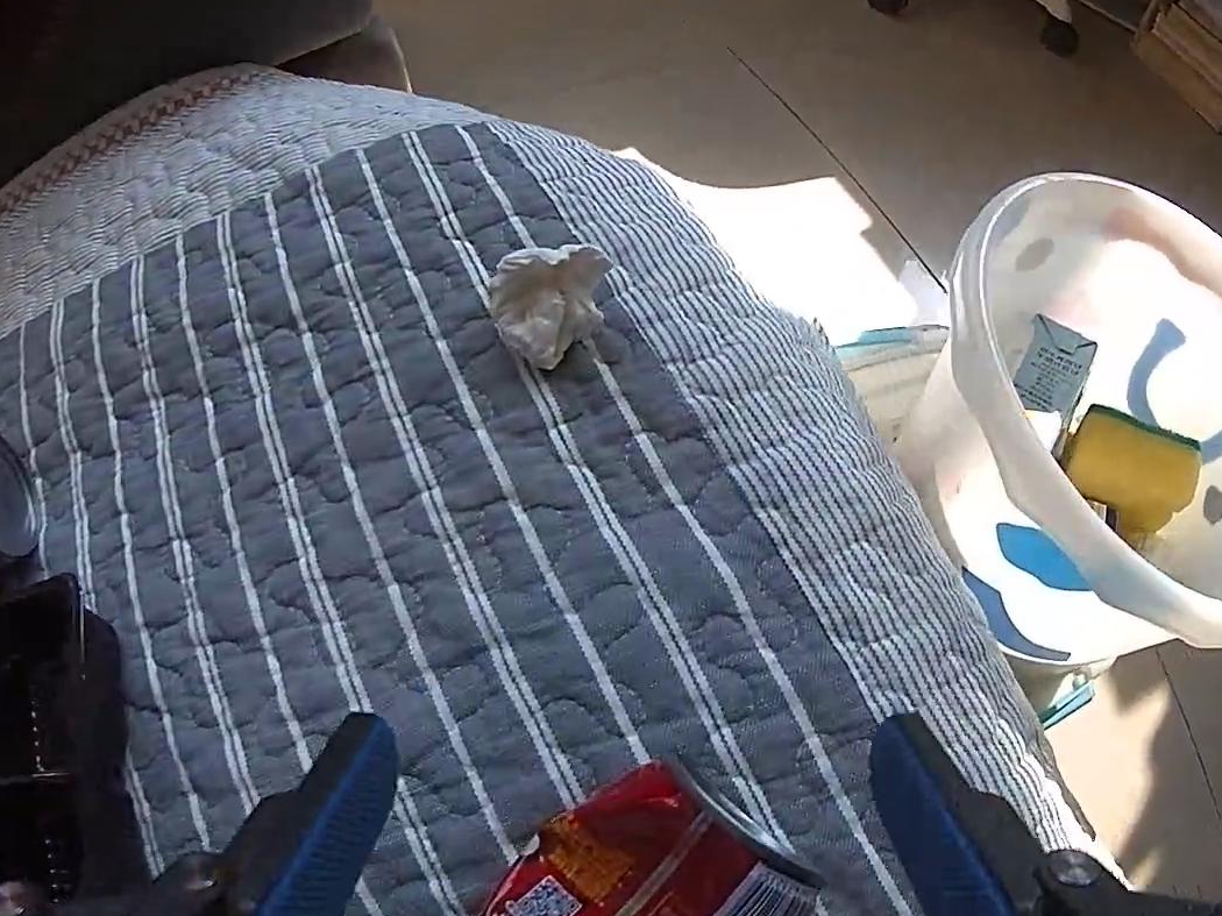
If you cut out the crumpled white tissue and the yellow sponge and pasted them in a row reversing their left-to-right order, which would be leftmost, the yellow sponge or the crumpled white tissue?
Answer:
the yellow sponge
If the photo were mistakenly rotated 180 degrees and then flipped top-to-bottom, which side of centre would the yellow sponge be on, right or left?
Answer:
left
